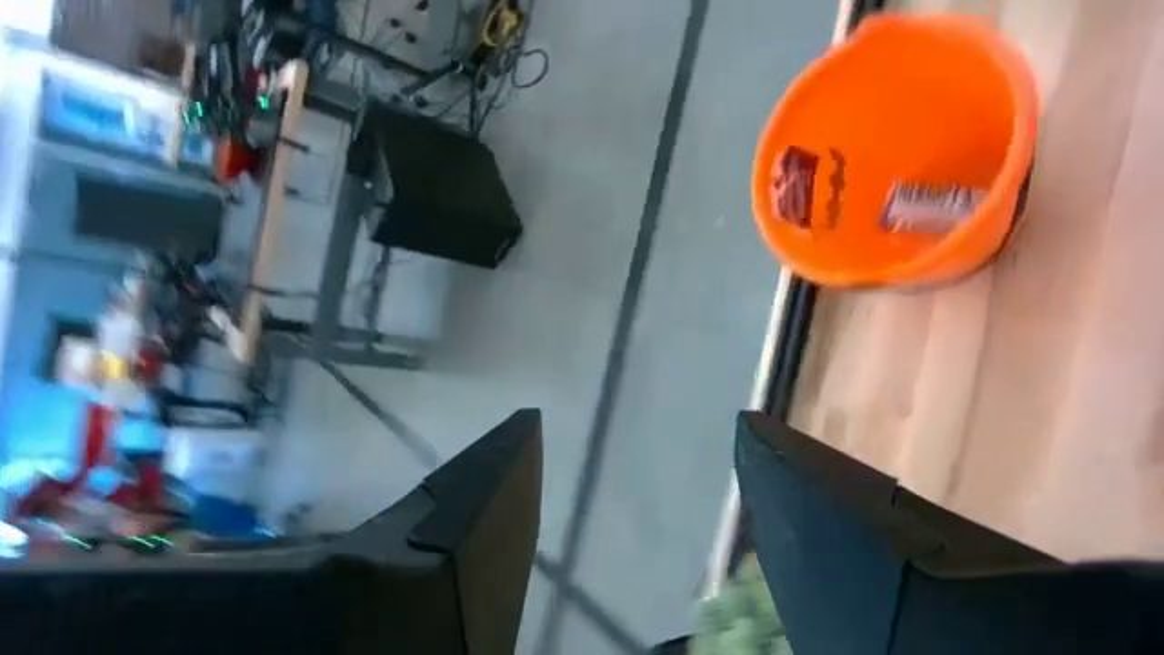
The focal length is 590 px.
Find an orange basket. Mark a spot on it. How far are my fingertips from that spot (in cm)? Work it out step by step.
Where the fingertips would meet: at (642, 436), depth ≈ 11.0 cm
Orange basket: at (895, 151), depth ≈ 44.8 cm
Forward = object depth - fingertip depth = 44.8 - 11.0 = 33.8 cm
Right of the fingertips ≈ 22.6 cm
Down from the fingertips ≈ -15.8 cm
Total distance = sqrt(forward^2 + right^2 + down^2) = sqrt(33.8^2 + 22.6^2 + (-15.8)^2) = 43.6 cm
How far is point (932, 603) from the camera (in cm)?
5.5
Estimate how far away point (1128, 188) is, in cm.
36.7
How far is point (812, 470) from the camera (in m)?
0.08
